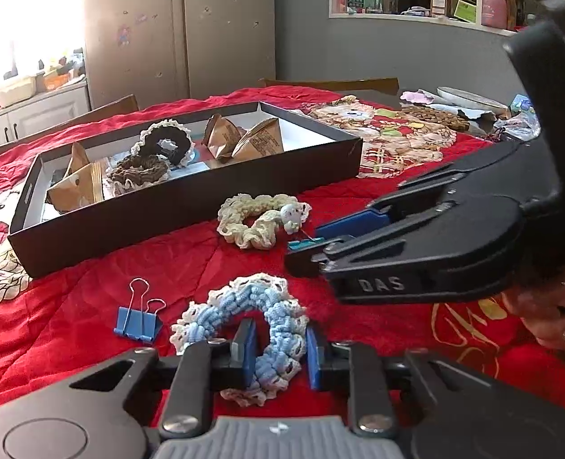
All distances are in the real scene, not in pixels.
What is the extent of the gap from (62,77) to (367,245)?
1942 mm

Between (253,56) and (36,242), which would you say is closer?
(36,242)

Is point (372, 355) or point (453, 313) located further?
point (453, 313)

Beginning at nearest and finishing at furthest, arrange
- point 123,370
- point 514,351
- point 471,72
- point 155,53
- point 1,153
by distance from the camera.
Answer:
point 123,370 < point 514,351 < point 1,153 < point 471,72 < point 155,53

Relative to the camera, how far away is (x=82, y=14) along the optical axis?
0.955 m

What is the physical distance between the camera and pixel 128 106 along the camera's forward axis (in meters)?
0.730

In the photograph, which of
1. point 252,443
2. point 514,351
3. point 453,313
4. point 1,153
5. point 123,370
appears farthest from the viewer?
point 1,153

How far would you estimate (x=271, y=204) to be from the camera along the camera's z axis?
260 mm

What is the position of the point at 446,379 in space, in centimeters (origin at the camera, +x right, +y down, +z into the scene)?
(4.5, 4.0, 7.6)

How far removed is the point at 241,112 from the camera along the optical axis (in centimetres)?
45.4

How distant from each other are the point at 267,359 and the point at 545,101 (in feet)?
0.457

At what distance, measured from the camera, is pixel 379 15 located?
40.76 inches

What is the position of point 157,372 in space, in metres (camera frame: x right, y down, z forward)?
(-0.037, 0.042, 0.087)

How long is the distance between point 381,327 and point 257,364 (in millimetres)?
74

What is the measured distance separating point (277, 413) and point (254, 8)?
167.5 centimetres

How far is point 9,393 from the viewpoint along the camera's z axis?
0.116 meters

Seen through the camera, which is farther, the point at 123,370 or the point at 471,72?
the point at 471,72

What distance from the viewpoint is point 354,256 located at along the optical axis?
141mm

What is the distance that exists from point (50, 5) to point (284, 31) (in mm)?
1440

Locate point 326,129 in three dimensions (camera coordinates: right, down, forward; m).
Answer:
(0.048, -0.110, 0.354)

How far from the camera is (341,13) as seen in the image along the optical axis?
1.184 meters

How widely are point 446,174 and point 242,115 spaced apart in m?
0.341

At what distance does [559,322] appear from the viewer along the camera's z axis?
0.366ft
